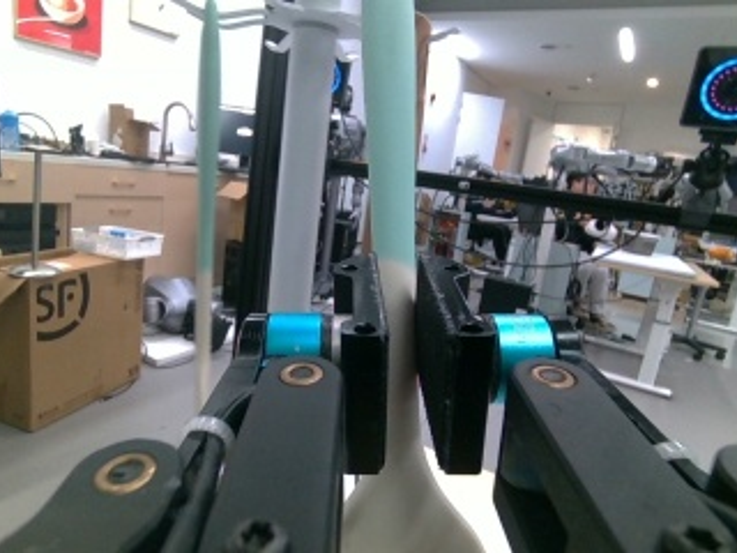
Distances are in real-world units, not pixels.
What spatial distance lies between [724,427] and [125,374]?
2.729 m

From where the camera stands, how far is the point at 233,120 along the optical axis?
3.471m

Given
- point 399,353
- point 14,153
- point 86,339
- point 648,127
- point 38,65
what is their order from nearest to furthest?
point 399,353 → point 86,339 → point 14,153 → point 38,65 → point 648,127

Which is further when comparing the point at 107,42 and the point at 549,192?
the point at 107,42

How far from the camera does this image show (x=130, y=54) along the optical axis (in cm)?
300.8

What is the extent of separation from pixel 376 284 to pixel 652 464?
52 millimetres

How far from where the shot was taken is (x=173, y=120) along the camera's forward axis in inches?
130.15

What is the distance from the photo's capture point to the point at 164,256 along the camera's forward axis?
300.2 centimetres

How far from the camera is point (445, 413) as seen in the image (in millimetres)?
83

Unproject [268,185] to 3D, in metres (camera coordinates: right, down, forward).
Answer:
(-0.288, -0.260, 1.421)

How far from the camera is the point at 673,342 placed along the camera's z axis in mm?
3720

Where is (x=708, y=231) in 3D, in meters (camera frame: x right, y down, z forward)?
(0.614, -0.081, 0.922)

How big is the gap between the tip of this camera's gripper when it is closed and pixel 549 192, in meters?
1.016

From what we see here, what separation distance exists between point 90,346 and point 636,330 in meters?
3.612

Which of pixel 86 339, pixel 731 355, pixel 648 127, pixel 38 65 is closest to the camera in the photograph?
pixel 86 339

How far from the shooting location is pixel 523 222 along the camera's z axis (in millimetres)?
3523

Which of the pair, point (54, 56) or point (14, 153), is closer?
point (14, 153)

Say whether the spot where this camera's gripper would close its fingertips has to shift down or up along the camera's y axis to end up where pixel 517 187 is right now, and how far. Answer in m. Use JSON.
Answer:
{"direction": "up", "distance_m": 0.195}

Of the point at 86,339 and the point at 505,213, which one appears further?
the point at 505,213

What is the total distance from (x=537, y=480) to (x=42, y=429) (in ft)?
6.415

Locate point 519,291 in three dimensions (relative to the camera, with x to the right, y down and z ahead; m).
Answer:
(0.909, 0.091, 3.066)

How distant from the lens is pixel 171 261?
3.054m

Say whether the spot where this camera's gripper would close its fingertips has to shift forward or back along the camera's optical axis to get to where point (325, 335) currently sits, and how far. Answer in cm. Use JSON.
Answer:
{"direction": "back", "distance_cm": 2.6}

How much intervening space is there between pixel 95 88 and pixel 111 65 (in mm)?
185

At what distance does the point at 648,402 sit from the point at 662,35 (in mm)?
3651

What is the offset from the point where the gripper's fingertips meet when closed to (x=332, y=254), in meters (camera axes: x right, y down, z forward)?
(-0.274, -0.169, 3.580)

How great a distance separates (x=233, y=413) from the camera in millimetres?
70
